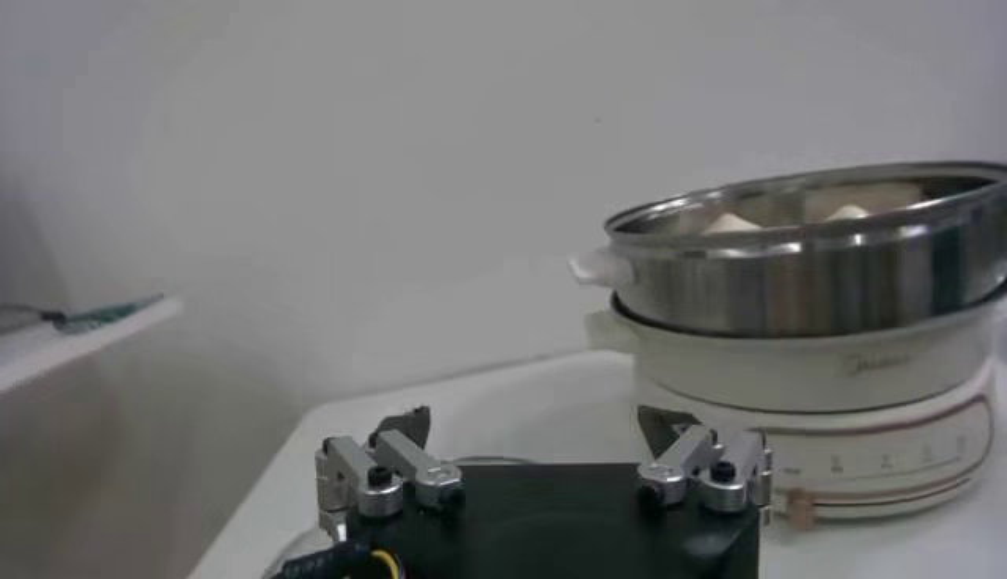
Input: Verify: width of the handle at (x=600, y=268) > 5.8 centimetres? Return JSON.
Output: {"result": false}
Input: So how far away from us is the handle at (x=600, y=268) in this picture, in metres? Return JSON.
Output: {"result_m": 0.426}
